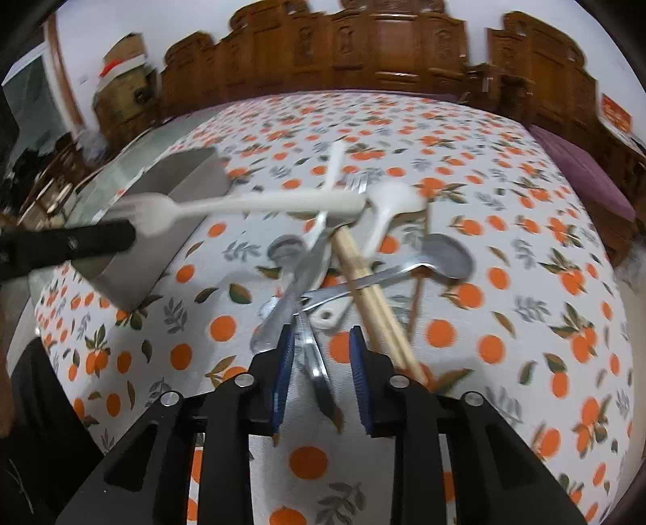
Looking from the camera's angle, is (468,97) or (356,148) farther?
(468,97)

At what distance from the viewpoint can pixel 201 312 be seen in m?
0.177

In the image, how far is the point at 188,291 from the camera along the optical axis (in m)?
0.191

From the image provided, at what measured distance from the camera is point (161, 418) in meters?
0.053

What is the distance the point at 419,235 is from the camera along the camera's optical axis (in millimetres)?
196

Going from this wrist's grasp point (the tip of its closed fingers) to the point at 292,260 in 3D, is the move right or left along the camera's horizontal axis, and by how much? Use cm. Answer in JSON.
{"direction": "left", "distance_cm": 2.2}

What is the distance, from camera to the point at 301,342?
15.2cm

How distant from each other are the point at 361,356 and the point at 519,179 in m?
0.332

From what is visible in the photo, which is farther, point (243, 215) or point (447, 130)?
point (447, 130)

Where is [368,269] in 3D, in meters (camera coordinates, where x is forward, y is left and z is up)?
(0.176, -0.034, 0.002)

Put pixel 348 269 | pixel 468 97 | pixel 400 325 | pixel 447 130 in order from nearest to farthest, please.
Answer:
pixel 400 325 → pixel 348 269 → pixel 447 130 → pixel 468 97

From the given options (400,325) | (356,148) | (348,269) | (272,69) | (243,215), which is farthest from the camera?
(272,69)

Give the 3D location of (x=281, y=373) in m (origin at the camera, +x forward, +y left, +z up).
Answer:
(0.086, 0.015, -0.037)

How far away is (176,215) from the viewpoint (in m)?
0.119

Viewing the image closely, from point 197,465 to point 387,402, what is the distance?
12.8 cm

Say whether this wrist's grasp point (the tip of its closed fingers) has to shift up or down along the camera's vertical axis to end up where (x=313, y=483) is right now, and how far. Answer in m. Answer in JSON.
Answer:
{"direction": "down", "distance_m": 0.078}

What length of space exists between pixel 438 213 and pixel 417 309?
0.347 feet

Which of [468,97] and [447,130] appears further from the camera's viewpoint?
[468,97]

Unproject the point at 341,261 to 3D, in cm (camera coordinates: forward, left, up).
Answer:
(18.4, -1.5, 0.8)

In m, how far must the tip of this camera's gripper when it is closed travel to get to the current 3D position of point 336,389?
0.033

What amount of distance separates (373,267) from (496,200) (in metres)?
0.173

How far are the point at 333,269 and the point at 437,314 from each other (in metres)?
0.082

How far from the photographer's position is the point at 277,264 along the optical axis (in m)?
0.192

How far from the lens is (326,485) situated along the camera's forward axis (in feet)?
0.321

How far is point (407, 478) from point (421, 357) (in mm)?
106

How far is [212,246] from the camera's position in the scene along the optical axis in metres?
0.220

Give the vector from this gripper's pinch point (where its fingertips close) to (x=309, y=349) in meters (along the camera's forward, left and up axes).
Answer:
(0.018, 0.008, -0.010)
